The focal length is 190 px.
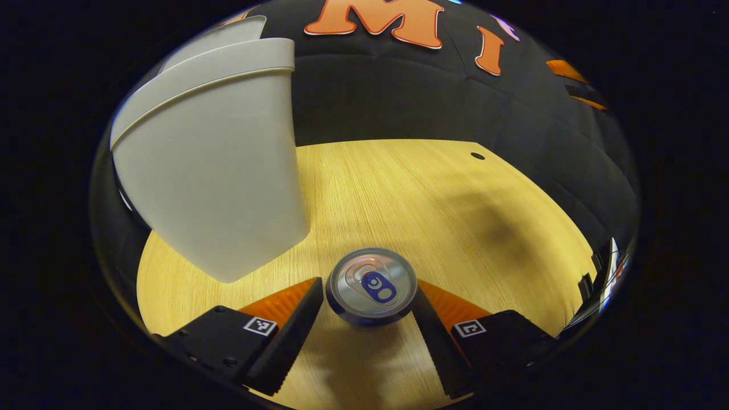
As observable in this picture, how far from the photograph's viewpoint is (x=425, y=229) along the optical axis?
0.293 meters

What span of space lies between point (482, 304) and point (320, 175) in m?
0.424

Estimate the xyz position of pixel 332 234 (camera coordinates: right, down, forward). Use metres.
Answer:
(-0.051, 0.042, 0.283)

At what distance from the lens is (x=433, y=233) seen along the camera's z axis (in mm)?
285

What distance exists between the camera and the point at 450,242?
0.270 m

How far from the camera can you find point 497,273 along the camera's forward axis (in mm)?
218

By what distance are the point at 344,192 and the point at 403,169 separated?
0.177 m

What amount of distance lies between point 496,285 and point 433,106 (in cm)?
59.4

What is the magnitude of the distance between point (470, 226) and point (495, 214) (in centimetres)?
8.7

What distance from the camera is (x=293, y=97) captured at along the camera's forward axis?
0.364 m

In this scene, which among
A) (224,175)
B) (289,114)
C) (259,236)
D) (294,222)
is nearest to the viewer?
(224,175)

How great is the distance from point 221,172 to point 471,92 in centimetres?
73.6

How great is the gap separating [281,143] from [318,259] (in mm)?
181

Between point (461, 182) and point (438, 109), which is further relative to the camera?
point (438, 109)

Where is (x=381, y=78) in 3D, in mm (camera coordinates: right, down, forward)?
(47, -411, 371)

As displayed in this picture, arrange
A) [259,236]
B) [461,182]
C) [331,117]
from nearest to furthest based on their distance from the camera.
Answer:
1. [259,236]
2. [461,182]
3. [331,117]

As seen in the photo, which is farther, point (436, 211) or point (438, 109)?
point (438, 109)

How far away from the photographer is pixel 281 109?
0.136 metres

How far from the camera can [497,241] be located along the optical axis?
0.264 meters

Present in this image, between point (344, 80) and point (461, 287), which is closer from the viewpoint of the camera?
point (461, 287)

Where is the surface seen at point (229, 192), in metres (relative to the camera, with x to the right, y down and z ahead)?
(-0.134, -0.021, 0.144)

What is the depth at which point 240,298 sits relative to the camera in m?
0.187

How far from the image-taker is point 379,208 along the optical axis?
33.5cm
